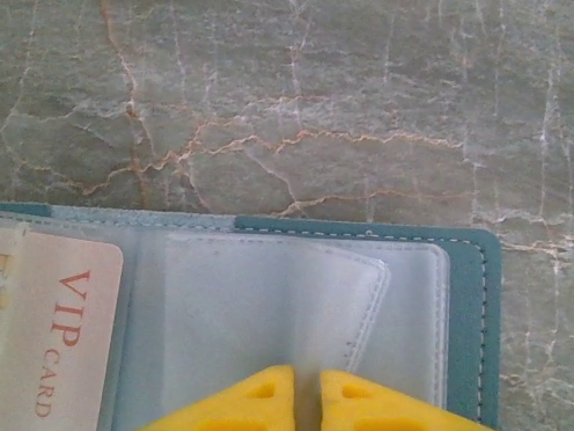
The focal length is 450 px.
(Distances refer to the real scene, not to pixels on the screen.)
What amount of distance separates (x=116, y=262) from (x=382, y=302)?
58mm

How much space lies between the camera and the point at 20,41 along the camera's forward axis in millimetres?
110

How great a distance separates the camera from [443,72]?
100 mm

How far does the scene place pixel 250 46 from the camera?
0.10 m

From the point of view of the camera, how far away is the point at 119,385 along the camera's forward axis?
9.8 cm

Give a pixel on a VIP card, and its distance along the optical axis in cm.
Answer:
(58,344), 9.8 cm

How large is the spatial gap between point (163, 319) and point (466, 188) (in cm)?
7.2

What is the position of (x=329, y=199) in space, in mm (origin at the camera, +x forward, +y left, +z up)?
(102, -10, 3)

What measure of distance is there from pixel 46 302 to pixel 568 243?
0.375ft

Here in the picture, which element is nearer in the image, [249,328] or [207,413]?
[207,413]

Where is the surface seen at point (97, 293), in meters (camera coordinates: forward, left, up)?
(0.098, 0.040, -0.017)

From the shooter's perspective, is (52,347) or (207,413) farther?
(52,347)

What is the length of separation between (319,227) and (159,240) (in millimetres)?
35

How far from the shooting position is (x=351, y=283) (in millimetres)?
96

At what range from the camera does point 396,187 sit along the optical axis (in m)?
0.10

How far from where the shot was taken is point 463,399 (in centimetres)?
9.4

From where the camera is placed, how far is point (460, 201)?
99 millimetres
